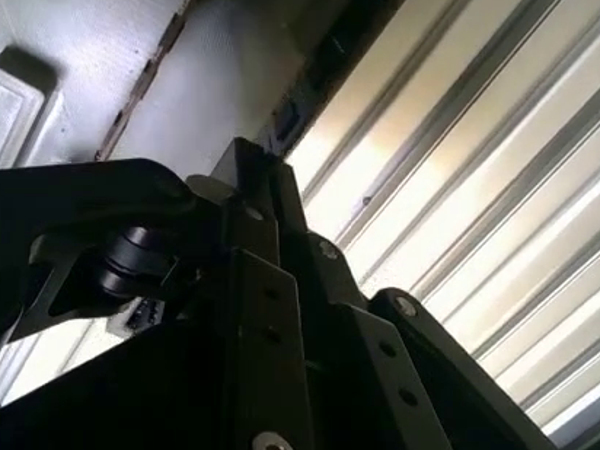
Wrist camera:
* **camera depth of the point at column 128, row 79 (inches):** 6
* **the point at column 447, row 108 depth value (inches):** 7
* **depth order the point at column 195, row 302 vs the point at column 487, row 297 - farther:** point at column 487, row 297
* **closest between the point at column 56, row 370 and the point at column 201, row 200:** point at column 201, row 200
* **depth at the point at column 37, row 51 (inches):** 6
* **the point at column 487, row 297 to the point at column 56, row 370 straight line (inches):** 7
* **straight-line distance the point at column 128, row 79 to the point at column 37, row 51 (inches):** 1
